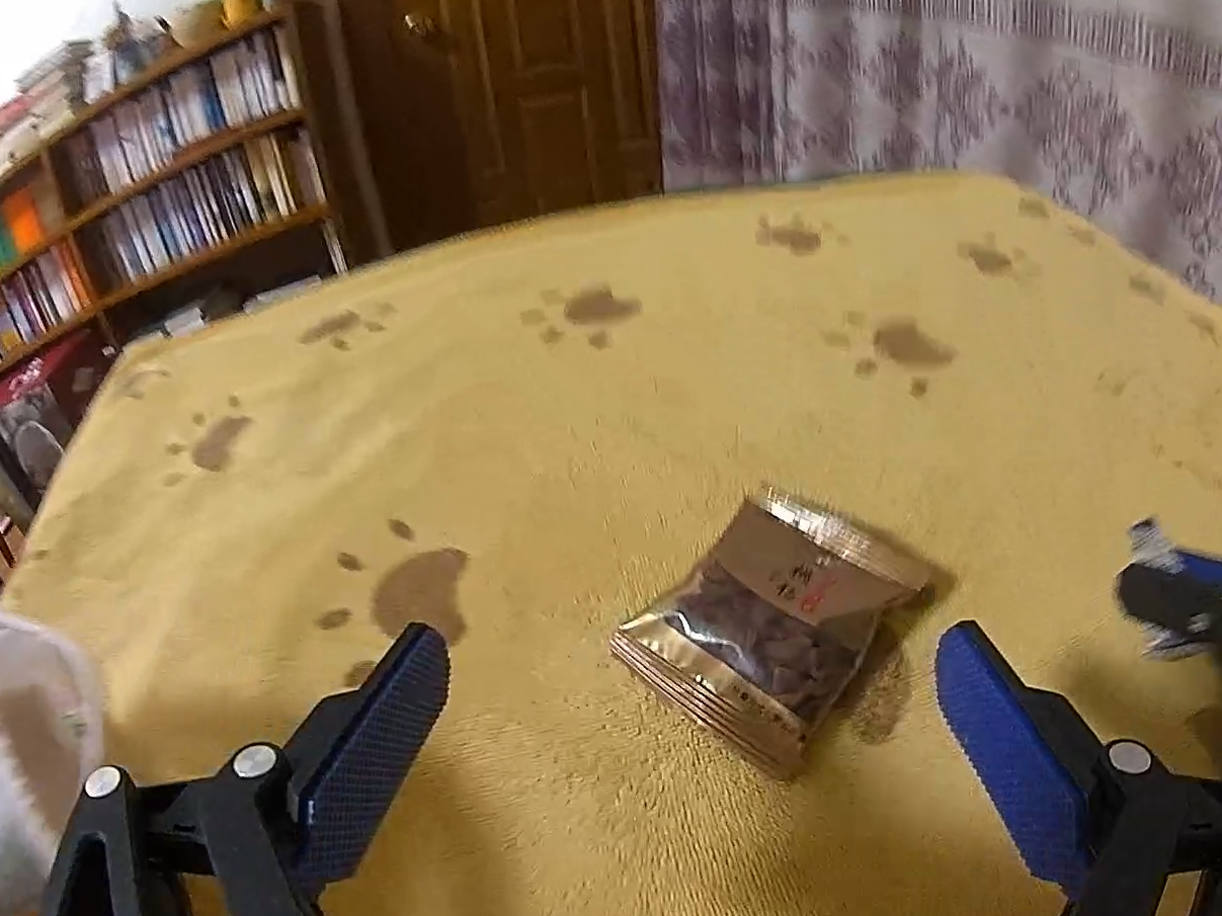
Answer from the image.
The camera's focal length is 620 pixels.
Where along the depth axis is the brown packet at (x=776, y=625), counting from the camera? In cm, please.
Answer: 16.6
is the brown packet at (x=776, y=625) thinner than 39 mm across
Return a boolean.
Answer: False
